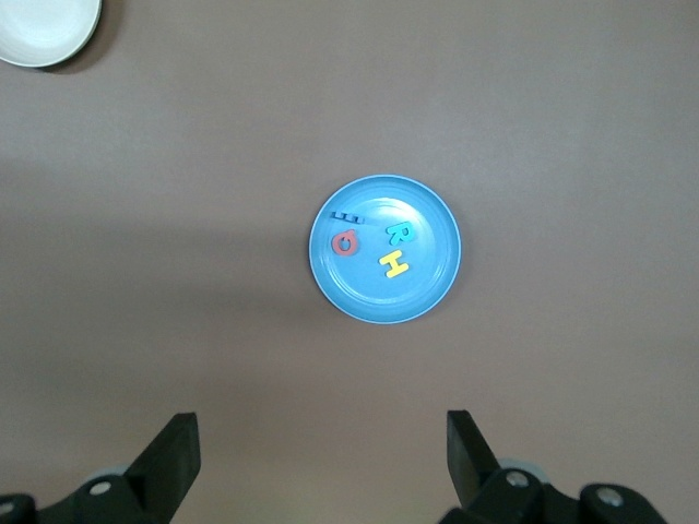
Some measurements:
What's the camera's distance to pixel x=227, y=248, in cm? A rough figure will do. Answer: ~59 cm
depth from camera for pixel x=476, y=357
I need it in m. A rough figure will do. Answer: ~0.59 m
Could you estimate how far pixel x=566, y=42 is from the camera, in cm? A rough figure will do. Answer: ~52 cm
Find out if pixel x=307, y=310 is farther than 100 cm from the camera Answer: No
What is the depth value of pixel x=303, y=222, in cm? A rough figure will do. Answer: ~58 cm
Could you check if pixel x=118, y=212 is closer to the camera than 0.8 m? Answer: Yes
